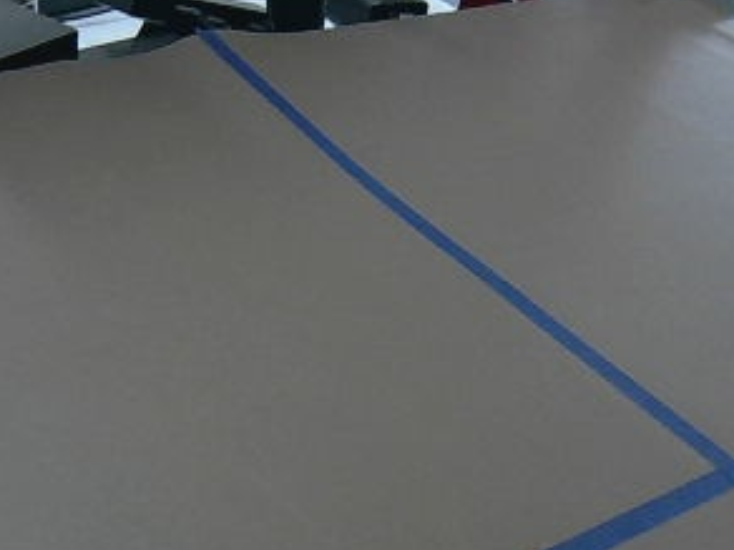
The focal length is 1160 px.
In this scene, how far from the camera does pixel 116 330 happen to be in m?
0.445

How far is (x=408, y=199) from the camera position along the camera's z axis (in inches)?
22.43

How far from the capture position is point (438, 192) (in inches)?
22.91

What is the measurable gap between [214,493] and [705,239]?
12.24 inches

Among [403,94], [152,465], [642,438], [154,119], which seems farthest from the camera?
[403,94]

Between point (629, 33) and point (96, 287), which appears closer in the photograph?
point (96, 287)

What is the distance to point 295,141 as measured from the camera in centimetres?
60.2

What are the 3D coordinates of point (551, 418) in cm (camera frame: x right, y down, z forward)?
(7.0, 5.5, 44.2)

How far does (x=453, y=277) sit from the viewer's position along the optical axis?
0.517 metres

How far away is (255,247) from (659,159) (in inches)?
10.11

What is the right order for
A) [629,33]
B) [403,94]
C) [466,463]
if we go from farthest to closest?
1. [629,33]
2. [403,94]
3. [466,463]

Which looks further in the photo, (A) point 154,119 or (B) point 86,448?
(A) point 154,119

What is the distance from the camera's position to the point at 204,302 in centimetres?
46.9

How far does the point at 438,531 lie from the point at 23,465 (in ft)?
0.456

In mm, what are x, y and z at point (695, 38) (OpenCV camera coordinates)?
(222, -159, 819)

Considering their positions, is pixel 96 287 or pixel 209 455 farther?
pixel 96 287

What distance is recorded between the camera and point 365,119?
637mm

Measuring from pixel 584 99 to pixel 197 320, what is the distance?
13.30 inches

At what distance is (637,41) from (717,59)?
2.11 inches

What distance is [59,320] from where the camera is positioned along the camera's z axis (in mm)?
444

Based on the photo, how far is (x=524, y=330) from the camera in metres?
0.490

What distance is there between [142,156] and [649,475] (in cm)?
28.6

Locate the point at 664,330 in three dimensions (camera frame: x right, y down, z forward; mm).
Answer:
(128, 24, 508)
